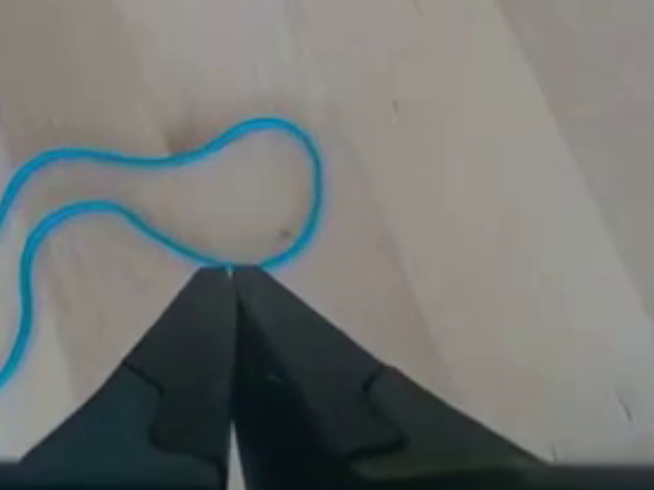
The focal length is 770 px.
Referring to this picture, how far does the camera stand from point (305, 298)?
0.666ft

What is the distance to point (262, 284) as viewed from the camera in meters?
0.10

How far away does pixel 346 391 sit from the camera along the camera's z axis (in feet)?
0.24

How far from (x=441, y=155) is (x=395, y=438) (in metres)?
0.14

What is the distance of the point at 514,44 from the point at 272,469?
149 mm

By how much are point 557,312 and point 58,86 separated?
0.474ft

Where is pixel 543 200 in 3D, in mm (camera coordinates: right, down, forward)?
(50, -11, 200)

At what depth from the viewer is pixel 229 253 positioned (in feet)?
0.67

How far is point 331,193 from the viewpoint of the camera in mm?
205

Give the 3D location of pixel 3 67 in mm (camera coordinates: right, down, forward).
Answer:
(-96, -53, 216)

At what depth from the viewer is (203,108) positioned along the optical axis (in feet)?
0.69

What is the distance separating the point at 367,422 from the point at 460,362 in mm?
134

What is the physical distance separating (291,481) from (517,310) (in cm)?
12.9

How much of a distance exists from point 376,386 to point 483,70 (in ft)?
0.47

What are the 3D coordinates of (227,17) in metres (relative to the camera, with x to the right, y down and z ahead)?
(-0.028, -0.063, 0.211)

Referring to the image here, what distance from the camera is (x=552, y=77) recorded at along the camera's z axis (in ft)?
0.66

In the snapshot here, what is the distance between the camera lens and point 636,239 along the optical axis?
0.20m

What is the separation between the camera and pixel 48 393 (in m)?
0.21
